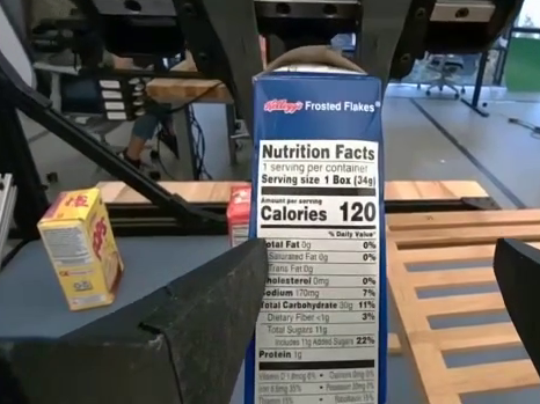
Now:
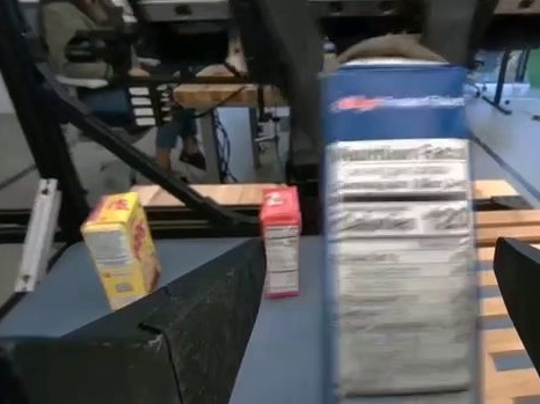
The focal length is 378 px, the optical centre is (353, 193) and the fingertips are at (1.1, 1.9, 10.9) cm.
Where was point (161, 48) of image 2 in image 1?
[112, 40]
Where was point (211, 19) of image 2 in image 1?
[160, 15]
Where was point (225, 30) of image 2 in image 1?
[178, 25]
